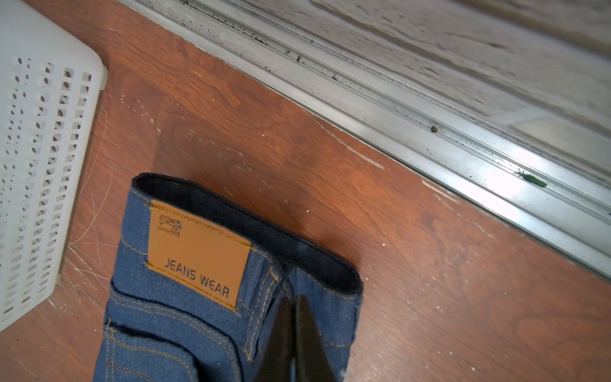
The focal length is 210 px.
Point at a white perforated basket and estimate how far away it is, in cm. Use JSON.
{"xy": [52, 70], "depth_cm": 15.6}
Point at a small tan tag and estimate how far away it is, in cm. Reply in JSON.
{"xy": [198, 253], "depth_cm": 12.9}
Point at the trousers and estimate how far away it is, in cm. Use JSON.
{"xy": [187, 325], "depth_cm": 14.4}
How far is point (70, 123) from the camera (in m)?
0.184
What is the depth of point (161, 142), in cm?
19.1
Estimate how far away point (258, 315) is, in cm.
11.8
